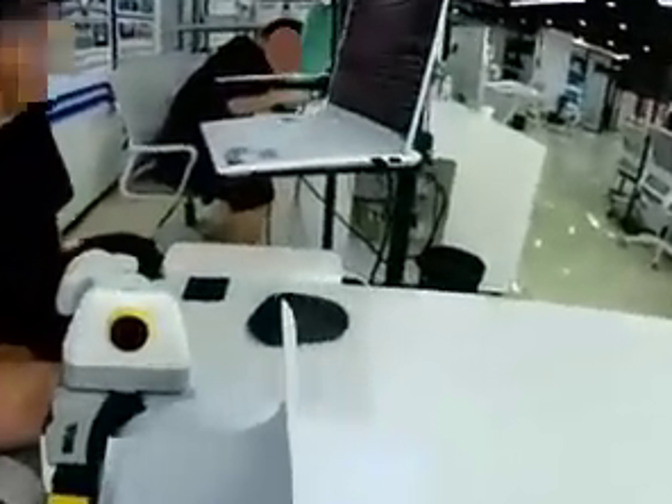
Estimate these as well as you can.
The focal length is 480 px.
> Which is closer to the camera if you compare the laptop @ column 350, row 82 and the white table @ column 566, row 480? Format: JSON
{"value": "white table"}
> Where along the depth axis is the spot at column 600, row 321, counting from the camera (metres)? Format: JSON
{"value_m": 0.581}
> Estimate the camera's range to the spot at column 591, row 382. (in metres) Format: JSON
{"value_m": 0.455}
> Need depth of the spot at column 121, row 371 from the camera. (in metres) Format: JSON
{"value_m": 0.233}
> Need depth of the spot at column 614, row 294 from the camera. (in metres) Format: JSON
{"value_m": 2.576}
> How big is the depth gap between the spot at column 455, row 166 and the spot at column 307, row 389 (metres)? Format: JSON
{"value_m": 1.491}
